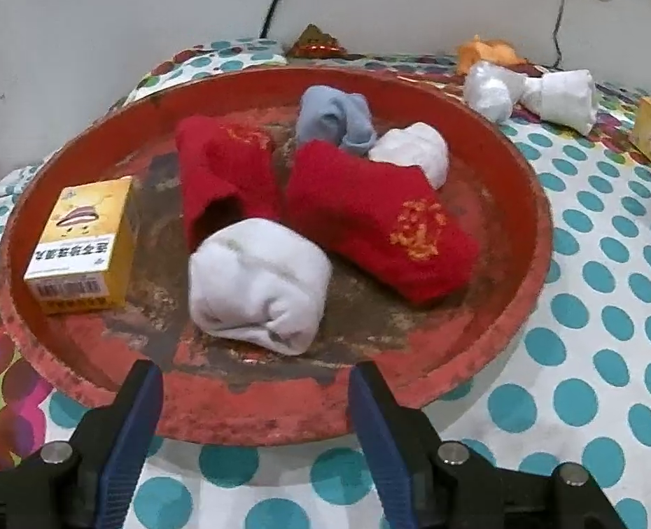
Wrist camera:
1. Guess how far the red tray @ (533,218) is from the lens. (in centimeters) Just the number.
21.0
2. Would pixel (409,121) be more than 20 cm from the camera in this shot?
Yes
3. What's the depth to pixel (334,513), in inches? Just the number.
5.6
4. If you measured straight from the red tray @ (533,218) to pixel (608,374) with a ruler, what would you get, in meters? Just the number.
0.091
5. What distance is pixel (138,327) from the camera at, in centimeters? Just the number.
20.2
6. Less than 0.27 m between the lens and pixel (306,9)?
No
